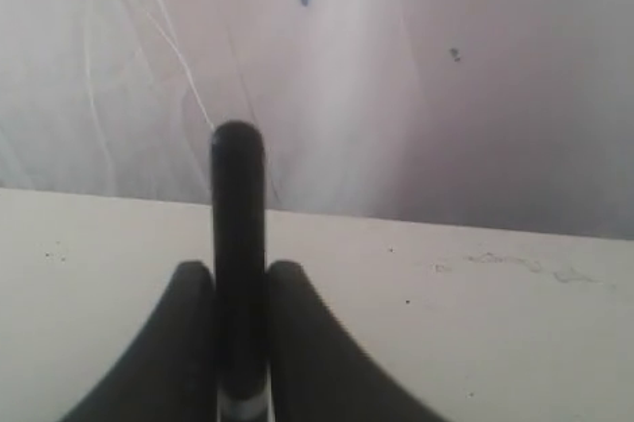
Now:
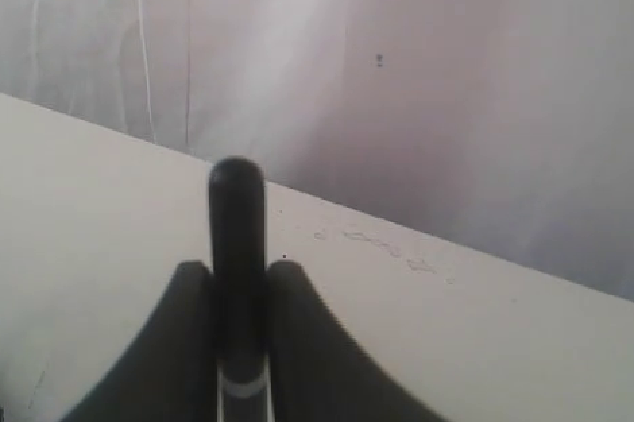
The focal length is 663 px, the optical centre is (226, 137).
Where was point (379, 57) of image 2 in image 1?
[454, 51]
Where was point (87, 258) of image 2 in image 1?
hidden
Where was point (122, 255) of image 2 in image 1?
hidden
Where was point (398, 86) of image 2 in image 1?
[484, 78]
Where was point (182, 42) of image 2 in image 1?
[240, 94]
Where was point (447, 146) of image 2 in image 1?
[561, 128]
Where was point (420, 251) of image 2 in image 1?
[565, 259]
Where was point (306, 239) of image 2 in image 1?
[428, 276]
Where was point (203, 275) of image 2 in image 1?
on the gripper
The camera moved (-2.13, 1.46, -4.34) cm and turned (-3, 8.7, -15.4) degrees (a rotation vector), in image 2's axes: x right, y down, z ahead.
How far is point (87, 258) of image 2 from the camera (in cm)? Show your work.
In image 1: hidden, so can't triangulate
Depth by eye ≈ 48.3 cm
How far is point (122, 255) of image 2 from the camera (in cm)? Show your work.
In image 1: hidden, so can't triangulate
Depth by eye ≈ 48.6 cm
